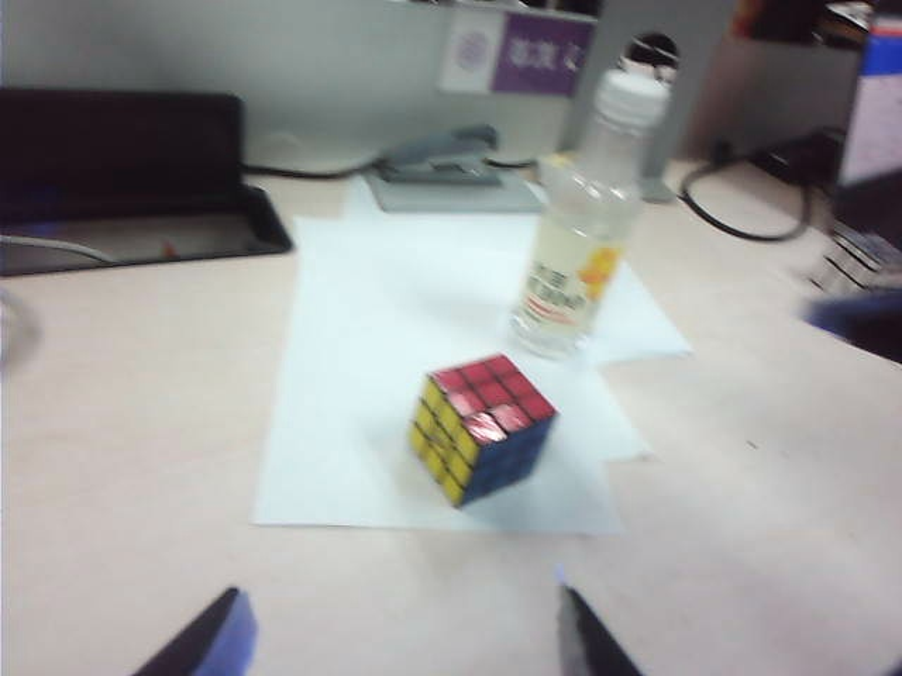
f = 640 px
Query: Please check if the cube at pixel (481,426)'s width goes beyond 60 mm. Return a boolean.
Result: True
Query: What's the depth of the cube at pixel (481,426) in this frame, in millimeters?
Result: About 342 mm.
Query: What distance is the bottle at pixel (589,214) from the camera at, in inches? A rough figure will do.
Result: About 17 in.
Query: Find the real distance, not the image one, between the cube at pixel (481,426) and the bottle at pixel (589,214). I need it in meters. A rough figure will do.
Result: About 0.17 m.
